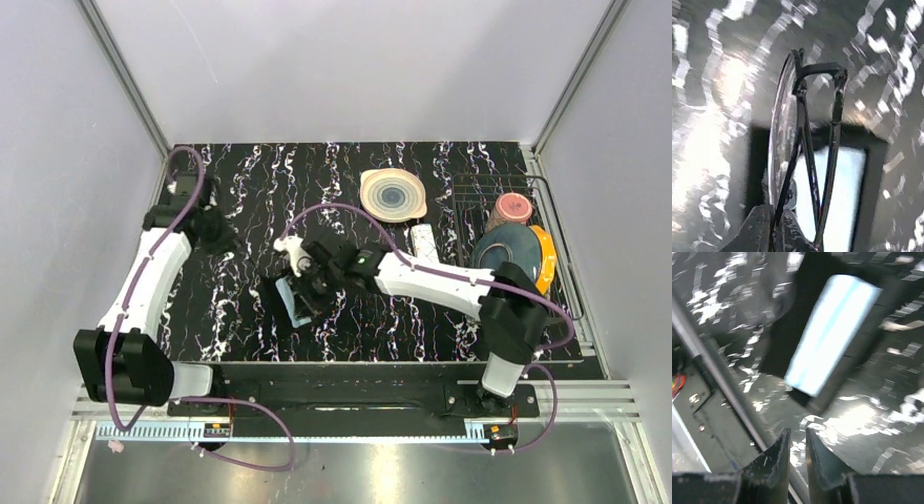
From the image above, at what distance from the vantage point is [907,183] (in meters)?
0.366

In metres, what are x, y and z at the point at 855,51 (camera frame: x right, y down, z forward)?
(0.043, -0.056, 0.310)

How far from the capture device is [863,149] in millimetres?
331

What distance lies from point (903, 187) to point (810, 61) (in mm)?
150

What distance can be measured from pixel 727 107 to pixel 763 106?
2.6cm

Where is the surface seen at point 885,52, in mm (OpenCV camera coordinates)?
(67, -56, 319)

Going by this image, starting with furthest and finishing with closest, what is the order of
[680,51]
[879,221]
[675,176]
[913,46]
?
1. [879,221]
2. [913,46]
3. [675,176]
4. [680,51]

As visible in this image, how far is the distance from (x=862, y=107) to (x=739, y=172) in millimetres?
111

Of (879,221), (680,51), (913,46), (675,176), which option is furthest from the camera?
(879,221)

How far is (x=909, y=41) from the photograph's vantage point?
322 millimetres

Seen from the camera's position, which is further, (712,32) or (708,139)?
(708,139)

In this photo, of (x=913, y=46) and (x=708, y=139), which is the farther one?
(x=913, y=46)

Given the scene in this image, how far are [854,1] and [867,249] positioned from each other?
0.726ft

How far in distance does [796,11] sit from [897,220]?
21.3 cm

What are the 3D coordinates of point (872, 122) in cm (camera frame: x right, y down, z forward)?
(6.1, -0.2, 33.5)

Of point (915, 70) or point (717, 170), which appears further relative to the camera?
point (915, 70)

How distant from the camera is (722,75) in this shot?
28.2cm

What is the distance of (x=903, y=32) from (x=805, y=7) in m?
0.083

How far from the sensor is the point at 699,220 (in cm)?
31.0

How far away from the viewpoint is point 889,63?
32.3 centimetres

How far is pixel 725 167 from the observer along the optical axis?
0.997 feet

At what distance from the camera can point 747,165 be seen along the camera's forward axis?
309mm

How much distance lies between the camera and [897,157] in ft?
1.159
